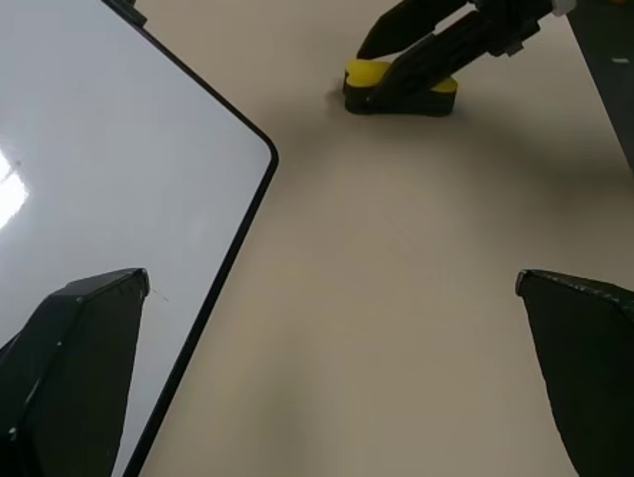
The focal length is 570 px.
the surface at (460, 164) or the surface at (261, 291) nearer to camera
surface at (261, 291)
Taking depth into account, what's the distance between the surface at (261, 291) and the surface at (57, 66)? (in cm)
12.5
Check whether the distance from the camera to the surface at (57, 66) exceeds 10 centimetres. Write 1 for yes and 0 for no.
1
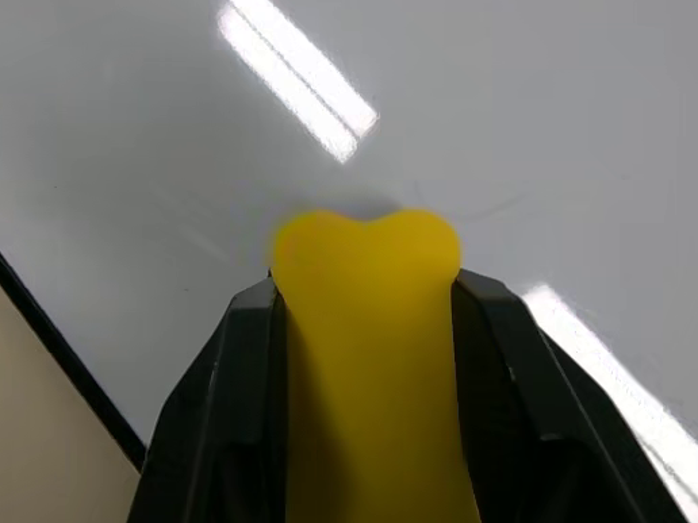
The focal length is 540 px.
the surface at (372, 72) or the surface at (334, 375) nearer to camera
surface at (334, 375)
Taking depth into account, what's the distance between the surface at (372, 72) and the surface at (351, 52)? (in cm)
0.7
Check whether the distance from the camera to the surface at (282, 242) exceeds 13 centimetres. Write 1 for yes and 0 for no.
0
